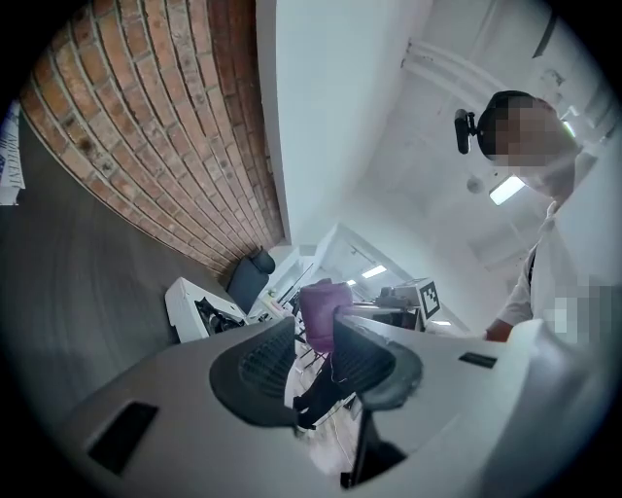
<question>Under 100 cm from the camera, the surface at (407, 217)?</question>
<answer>no</answer>
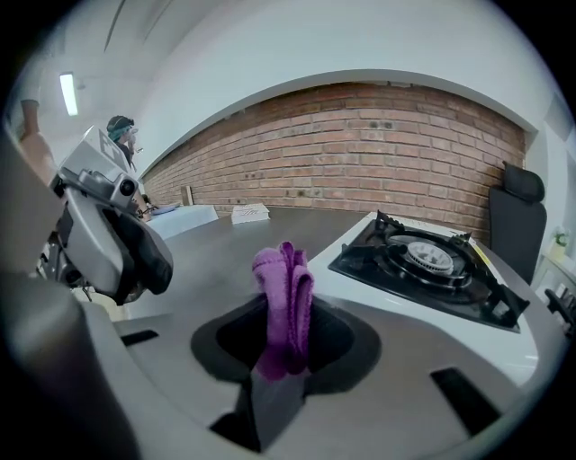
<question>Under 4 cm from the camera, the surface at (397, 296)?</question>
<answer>no</answer>
